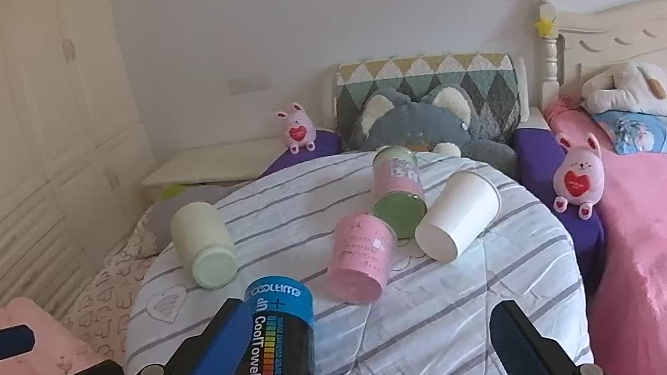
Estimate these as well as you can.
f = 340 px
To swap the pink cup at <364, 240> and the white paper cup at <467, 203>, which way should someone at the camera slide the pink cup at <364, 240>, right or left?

Right.

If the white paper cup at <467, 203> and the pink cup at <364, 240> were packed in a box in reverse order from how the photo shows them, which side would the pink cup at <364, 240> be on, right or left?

Right.

